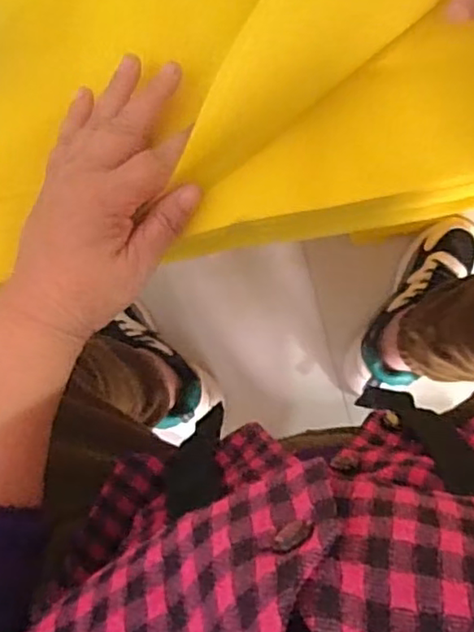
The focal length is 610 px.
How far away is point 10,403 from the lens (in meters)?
0.311

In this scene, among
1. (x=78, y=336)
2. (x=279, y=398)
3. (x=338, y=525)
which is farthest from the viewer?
(x=279, y=398)

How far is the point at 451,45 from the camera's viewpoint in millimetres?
327

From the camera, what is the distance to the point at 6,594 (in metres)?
0.320

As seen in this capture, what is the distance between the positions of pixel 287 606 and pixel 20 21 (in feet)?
1.137

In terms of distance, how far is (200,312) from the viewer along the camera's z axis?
2.836 ft

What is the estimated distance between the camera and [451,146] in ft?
1.111

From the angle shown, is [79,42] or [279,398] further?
[279,398]

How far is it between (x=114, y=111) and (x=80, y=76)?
0.178ft

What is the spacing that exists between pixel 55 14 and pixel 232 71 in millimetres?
128

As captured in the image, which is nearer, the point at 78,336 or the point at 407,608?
the point at 407,608

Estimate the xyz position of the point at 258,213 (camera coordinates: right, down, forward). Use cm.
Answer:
(1.3, -5.9, 34.4)

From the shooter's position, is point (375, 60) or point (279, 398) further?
point (279, 398)

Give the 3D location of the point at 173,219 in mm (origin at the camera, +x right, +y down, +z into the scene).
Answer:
(-33, -53, 330)

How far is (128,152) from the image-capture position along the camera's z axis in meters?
0.320

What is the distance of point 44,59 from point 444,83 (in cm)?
23.4

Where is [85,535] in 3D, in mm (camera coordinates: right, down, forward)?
(-96, 140, 413)

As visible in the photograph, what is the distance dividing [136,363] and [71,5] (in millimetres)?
383

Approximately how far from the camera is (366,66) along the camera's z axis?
13.05 inches

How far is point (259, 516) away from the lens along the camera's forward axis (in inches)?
8.82

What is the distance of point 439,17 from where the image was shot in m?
0.324

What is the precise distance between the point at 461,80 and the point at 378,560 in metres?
0.261

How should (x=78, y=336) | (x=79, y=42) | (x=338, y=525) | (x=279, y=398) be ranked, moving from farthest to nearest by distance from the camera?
(x=279, y=398) > (x=79, y=42) > (x=78, y=336) > (x=338, y=525)
